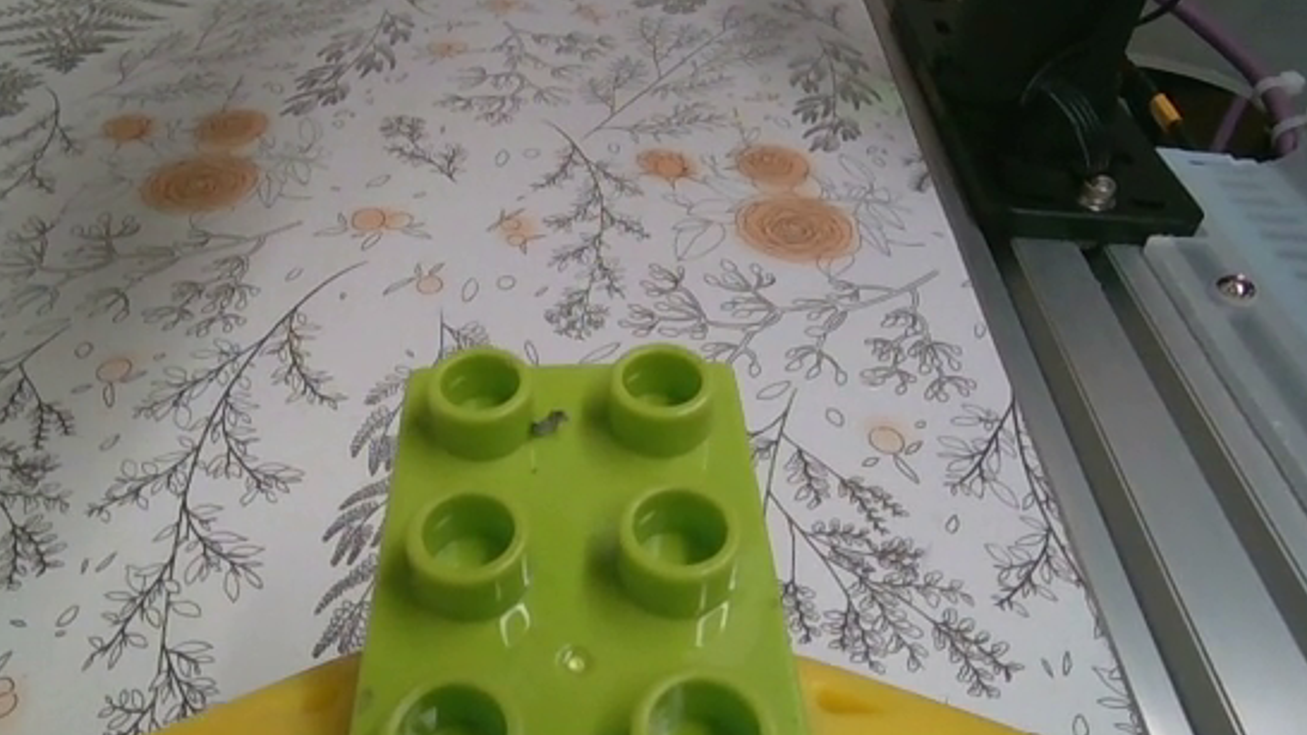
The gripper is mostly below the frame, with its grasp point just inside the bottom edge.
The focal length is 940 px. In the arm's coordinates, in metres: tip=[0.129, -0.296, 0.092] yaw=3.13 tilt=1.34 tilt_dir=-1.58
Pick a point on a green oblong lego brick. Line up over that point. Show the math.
Green oblong lego brick: pixel (566, 621)
Going straight down, the gripper lands at: (579, 701)
Gap right in the picture ~ -0.002 m
Gap up in the picture ~ -0.008 m, after correcting for the viewing angle (in raw pixels, the point is above the landing spot)
Picture right, in the arm's axes = (cos(yaw), sin(yaw)) = (cos(3.13), sin(3.13)) = (-1.000, 0.012)
Picture up, in the arm's axes = (-sin(yaw), cos(yaw)) = (-0.012, -1.000)
Move = gap right * picture right + gap up * picture up = -0.002 * (-1.000, 0.012) + (-0.008) * (-0.012, -1.000) = (0.002, 0.008) m
Goal = tip + move = (0.129, -0.296) + (0.002, 0.008) = (0.131, -0.288) m
Length of the move = sqrt(0.002**2 + 0.008**2) = 0.008 m
Lined up before the move (within 0.02 m)? 0.008 < 0.02, so yes
